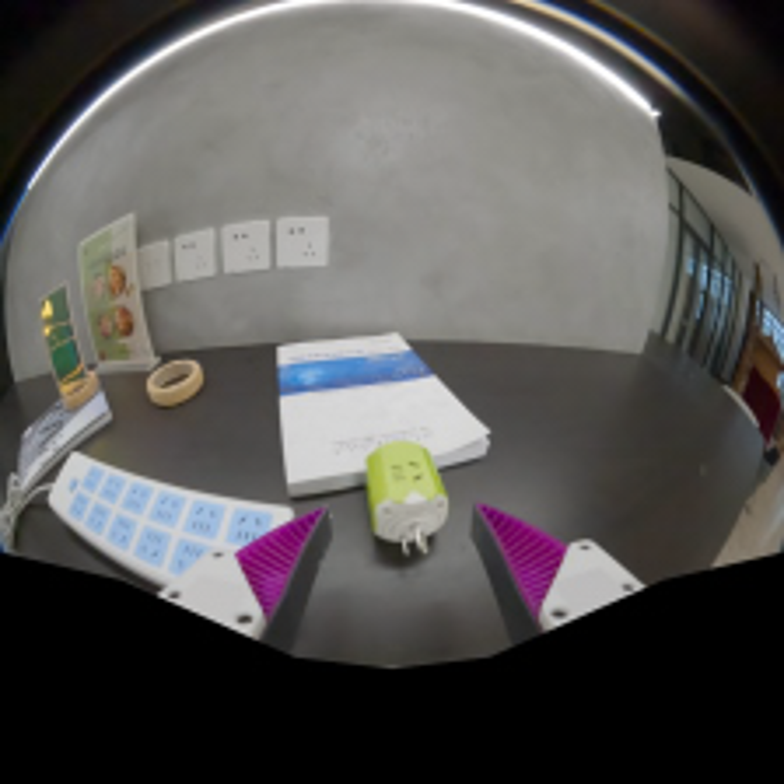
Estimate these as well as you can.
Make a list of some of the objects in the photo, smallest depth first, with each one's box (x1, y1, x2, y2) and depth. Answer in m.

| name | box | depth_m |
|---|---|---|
| green plug adapter | [368, 441, 448, 553] | 0.224 |
| beige tape roll | [147, 360, 203, 406] | 0.356 |
| white paperback book | [276, 332, 490, 497] | 0.379 |
| white wall socket | [136, 242, 172, 290] | 0.409 |
| white wall socket | [175, 228, 217, 280] | 0.427 |
| white wall socket | [220, 220, 270, 273] | 0.446 |
| white wall socket | [276, 217, 329, 266] | 0.459 |

